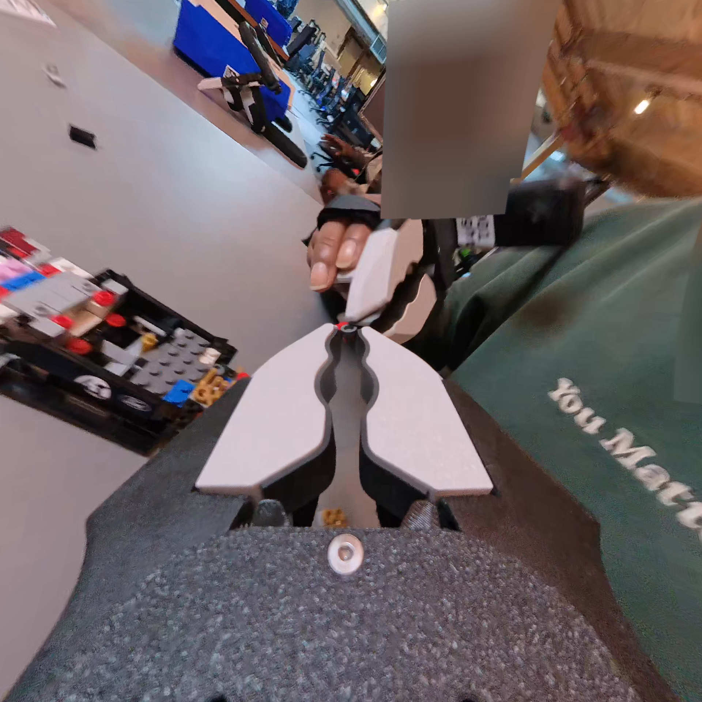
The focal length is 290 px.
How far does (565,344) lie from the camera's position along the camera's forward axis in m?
0.263

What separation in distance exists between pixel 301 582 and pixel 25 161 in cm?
30.3

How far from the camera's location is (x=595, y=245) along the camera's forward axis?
28.0cm

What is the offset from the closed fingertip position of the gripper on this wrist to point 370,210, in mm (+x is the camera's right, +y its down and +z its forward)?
(12, -73, 28)

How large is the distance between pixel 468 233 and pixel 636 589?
0.250m

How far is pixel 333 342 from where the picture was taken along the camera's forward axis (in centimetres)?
11.8

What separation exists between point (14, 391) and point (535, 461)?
31.7 centimetres

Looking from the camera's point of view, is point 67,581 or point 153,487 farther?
point 67,581

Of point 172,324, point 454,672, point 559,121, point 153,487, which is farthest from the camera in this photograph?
point 559,121

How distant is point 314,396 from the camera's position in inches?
3.41

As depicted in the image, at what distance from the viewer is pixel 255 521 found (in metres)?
0.057

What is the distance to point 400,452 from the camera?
2.80 inches

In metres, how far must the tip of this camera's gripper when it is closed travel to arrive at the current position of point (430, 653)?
0.116

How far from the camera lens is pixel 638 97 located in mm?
3801

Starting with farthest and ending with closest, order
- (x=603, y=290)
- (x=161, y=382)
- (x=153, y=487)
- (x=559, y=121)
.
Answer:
(x=559, y=121) → (x=603, y=290) → (x=161, y=382) → (x=153, y=487)

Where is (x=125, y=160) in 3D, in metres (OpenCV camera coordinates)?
(-0.203, -0.172, 0.266)

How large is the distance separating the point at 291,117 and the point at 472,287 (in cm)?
127.5

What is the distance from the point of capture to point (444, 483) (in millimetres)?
64

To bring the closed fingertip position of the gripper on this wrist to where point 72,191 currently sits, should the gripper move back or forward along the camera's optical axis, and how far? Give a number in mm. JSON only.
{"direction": "forward", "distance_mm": 63}

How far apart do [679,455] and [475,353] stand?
0.176m

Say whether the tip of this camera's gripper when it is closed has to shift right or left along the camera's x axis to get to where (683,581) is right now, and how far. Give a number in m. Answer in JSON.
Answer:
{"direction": "right", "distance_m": 0.184}

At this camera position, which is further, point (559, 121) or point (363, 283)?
point (559, 121)

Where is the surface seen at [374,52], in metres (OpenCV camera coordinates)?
(0.371, -4.769, 4.705)

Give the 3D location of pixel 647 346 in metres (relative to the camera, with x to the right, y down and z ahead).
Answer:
(0.220, -0.003, 0.218)

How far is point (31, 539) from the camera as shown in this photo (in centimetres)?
10.5

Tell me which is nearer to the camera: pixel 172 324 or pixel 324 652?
pixel 324 652

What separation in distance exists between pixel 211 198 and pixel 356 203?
0.229 m
